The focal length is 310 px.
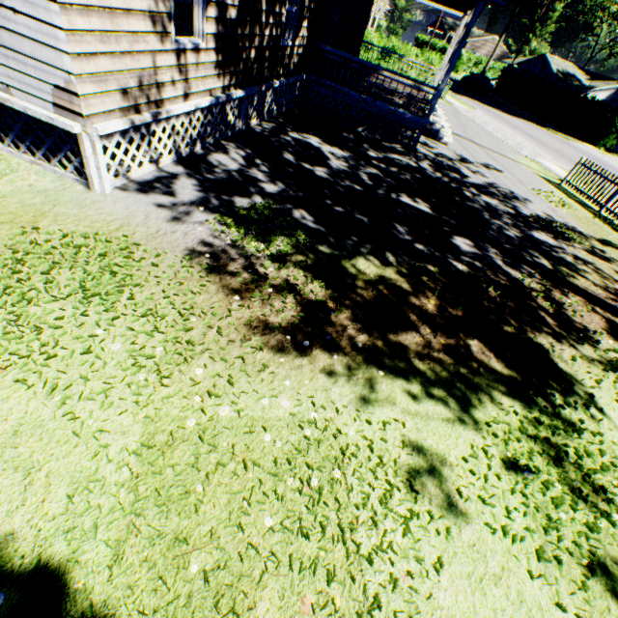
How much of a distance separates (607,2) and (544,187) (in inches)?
3037

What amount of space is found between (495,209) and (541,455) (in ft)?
28.0

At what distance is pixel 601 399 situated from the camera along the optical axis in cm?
494

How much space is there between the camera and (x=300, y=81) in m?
11.9

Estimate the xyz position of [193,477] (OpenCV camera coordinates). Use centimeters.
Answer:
(-103, 151, 276)

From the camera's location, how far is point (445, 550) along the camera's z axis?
9.53ft

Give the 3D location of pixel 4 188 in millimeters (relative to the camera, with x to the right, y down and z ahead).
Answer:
(-4695, -1853, 4762)

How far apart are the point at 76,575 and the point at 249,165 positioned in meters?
7.60

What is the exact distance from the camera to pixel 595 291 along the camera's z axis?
765cm

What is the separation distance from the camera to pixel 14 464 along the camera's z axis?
2.54 m

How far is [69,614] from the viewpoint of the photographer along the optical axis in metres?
2.06

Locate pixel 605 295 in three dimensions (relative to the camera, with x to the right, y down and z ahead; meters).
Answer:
(7.32, -0.32, 7.62)

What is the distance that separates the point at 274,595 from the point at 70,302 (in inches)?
146

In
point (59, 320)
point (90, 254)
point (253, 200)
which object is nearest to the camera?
point (59, 320)

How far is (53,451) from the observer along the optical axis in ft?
8.73

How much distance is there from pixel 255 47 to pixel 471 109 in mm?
24293

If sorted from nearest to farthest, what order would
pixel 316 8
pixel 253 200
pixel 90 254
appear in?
pixel 90 254
pixel 253 200
pixel 316 8

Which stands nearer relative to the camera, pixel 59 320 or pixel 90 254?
pixel 59 320

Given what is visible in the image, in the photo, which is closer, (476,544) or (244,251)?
(476,544)

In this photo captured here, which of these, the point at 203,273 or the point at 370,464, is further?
the point at 203,273

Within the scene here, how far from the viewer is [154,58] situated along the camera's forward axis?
5133 mm

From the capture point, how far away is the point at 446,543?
295 centimetres

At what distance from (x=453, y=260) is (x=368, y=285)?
8.81 ft
